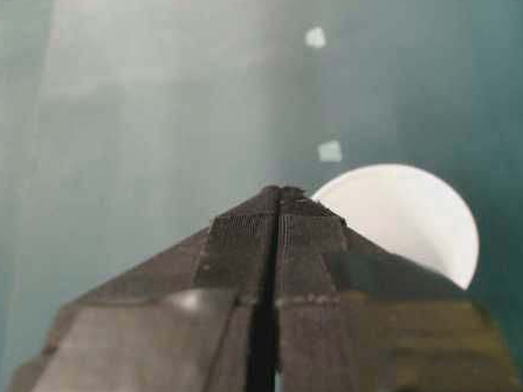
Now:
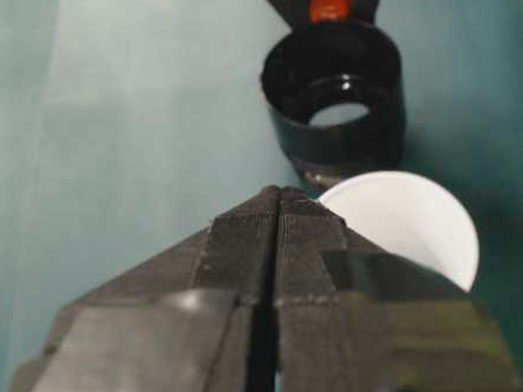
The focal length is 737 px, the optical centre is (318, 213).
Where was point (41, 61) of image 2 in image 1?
[37, 53]
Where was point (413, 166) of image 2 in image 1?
[413, 159]
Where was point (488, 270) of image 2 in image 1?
[488, 268]
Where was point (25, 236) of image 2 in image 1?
[23, 231]
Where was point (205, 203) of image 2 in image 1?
[204, 197]
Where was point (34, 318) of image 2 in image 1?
[33, 314]
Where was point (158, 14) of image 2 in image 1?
[155, 6]
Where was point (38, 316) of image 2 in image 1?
[36, 312]
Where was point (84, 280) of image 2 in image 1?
[83, 275]
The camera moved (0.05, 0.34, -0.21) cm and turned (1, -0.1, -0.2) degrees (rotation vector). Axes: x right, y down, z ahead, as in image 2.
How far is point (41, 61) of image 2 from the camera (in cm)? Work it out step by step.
Match in image 1: (37, 53)
Lens distortion: small
Corrected for the turn = (37, 53) rotated by (-1, 0.1, 0.2) degrees = (40, 66)
Shift in y = 66 - 61 = 5 px, too small to triangulate
Depth by eye ≈ 51.6 cm
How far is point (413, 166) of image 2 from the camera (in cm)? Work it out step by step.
Match in image 1: (413, 159)
Lens distortion: small
Corrected for the turn = (413, 159) rotated by (-1, 0.1, 0.2) degrees = (414, 172)
Shift in y = 172 - 166 = 6 px, too small to triangulate
Depth by eye ≈ 41.7 cm
